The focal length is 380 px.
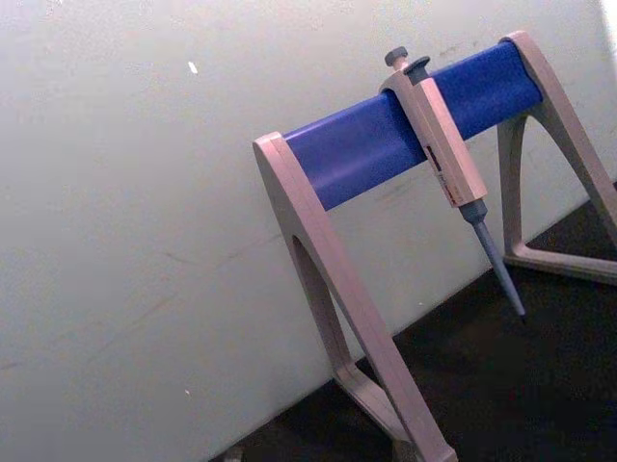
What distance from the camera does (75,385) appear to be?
0.365m

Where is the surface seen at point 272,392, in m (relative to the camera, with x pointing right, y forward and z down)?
(-0.043, 0.436, 0.192)

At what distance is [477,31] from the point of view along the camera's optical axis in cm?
43.7

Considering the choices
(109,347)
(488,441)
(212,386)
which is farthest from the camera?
(212,386)

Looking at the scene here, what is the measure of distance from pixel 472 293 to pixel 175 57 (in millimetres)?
350

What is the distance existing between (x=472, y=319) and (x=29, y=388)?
1.348ft

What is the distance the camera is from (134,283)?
1.197ft

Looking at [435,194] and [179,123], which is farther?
[435,194]

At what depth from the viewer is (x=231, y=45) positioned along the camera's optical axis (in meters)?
0.349

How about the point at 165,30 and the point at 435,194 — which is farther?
the point at 435,194

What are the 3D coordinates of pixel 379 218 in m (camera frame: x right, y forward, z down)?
(0.080, 0.437, -0.007)

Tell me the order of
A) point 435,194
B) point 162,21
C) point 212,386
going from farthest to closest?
point 435,194
point 212,386
point 162,21

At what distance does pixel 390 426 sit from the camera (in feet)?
0.896

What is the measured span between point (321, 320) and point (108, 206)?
0.218 m

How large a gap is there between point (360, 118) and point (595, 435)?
0.220 m

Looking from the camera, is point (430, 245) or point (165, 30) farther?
point (430, 245)

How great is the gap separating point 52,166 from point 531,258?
17.28 inches

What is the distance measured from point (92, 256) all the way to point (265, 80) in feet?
0.761

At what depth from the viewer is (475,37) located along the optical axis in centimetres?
43.8

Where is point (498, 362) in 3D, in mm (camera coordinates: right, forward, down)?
(140, 279, 102)

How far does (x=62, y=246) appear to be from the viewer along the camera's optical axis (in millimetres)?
337

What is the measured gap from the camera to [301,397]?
447mm

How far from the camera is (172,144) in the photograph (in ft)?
1.151
